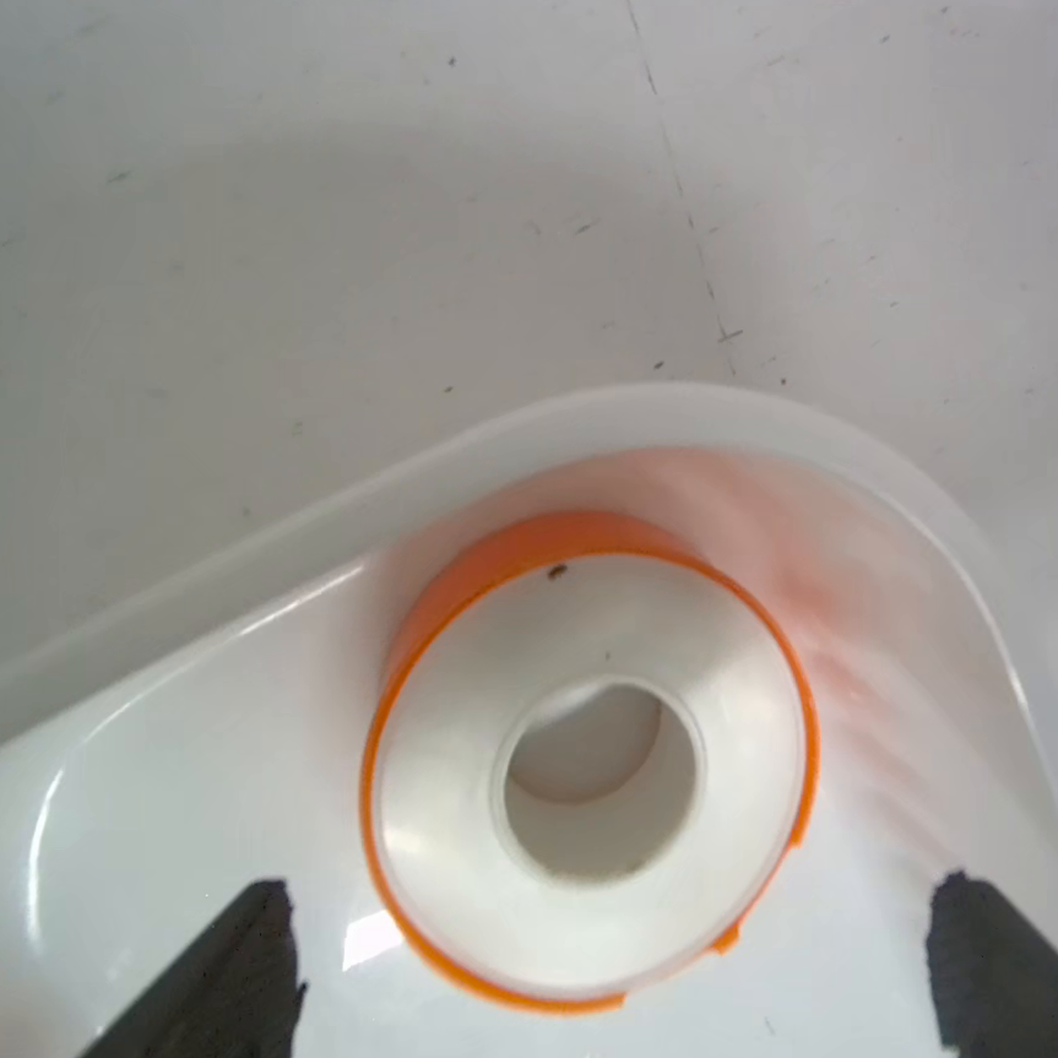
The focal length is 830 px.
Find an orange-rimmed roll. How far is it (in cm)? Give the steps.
Position in the image: (601, 883)
Opposite edges: (442, 971), (709, 566)
Size in the image = sqrt((709 - 442)**2 + (971 - 566)**2) = 485 px
Actual size ~ 7.1 cm
Depth = focal length * actual size / size in the image = 830 * 7.1 / 485 = 12.2 cm
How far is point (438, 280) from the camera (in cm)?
13.7
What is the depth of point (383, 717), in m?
0.115
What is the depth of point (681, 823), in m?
0.130
